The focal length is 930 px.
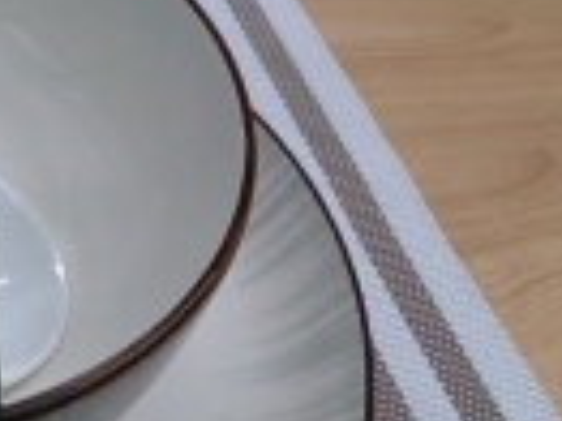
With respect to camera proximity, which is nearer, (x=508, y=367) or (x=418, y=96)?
(x=508, y=367)

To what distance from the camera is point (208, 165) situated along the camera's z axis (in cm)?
14.8

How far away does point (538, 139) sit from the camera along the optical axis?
295 mm

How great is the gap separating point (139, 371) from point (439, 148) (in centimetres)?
17.8

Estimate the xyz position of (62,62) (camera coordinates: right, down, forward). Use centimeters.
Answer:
(-4.0, -2.7, 17.2)

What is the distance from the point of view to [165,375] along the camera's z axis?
0.195 meters

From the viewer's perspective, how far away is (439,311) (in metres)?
0.233

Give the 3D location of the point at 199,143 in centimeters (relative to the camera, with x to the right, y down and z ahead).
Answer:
(-1.3, -1.1, 15.2)

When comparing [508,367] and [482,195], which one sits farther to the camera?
[482,195]

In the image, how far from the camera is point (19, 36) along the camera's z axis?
0.173 metres

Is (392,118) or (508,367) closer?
(508,367)

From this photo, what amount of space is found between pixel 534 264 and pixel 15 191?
145mm

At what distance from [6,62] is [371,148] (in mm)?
121

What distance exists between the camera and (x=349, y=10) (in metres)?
0.310

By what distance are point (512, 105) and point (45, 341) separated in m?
0.188

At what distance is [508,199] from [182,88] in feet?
0.462

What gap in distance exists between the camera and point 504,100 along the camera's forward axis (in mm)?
303

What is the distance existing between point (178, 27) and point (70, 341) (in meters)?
0.060

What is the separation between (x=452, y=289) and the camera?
0.240 m

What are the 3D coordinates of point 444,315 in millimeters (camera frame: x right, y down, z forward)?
(41, 26, 233)

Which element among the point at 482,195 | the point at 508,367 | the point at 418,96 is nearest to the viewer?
the point at 508,367

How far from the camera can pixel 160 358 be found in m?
0.119

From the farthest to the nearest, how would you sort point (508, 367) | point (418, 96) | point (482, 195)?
point (418, 96), point (482, 195), point (508, 367)
